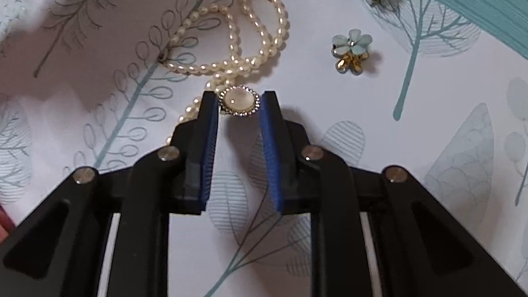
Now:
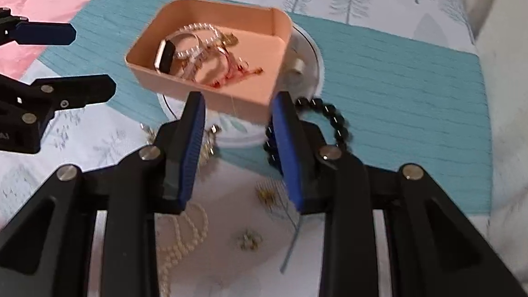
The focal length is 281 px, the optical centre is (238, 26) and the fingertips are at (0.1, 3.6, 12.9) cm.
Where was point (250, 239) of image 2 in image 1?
[352, 54]
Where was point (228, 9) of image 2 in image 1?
out of view
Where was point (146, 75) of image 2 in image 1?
out of view
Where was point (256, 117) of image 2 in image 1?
out of view
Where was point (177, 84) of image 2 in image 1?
out of view
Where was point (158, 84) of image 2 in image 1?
out of view
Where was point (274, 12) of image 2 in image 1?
out of view
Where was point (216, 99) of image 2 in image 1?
out of view
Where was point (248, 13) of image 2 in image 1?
out of view
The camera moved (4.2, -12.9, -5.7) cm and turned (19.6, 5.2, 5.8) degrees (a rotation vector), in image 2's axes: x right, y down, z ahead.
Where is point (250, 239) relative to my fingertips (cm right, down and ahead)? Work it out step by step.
Match in image 1: (352, 54)
Lens distortion: too large to triangulate
Estimated depth ≈ 19.3 cm
Right of the camera ≈ 1.0 cm
Down from the camera ≈ 18.7 cm
From the fingertips = (right, down, depth) − fingertips = (1.0, 18.7, 19.3) − (0.1, 3.6, 12.9) = (0.9, 15.1, 6.4) cm
Would closing now pinch that exact spot? no
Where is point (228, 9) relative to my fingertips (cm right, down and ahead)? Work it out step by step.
Match in image 1: out of view, so can't triangulate
Estimated depth ≈ 36.5 cm
Right of the camera = (x − centre x) × depth / focal length = (228 − 238) × 36.5 / 281 = -1.3 cm
Down from the camera = (y − centre y) × depth / focal length = (9 − 26) × 36.5 / 281 = -2.2 cm
From the fingertips = (right, down, depth) − fingertips = (-1.3, -2.2, 36.5) − (0.1, 3.6, 12.9) = (-1.4, -5.8, 23.6) cm
Would closing now pinch that exact spot? no
